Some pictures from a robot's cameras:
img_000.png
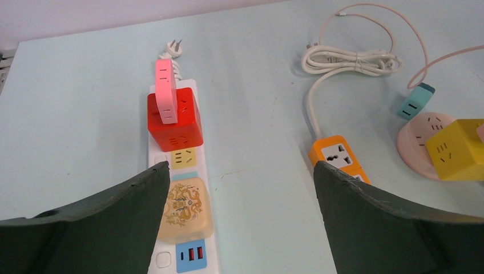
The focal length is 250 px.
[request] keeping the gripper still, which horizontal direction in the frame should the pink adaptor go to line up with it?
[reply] Right.
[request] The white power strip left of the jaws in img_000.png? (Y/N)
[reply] Y.
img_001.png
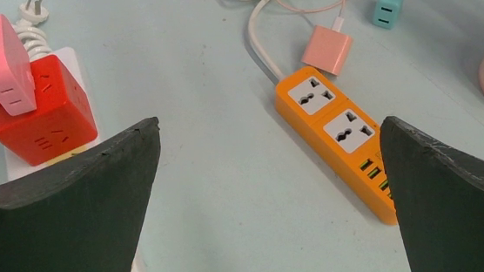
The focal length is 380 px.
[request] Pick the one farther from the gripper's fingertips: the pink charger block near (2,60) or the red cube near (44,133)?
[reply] The red cube.
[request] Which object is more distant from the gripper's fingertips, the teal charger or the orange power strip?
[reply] The teal charger.
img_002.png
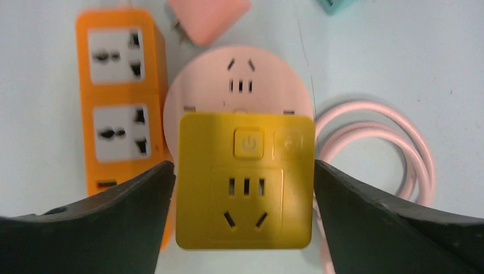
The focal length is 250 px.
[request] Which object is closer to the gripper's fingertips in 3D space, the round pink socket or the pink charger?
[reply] The round pink socket.
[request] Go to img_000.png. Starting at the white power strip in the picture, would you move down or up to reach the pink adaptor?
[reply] Up.
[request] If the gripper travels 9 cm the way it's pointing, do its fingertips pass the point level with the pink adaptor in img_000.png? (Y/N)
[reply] N.
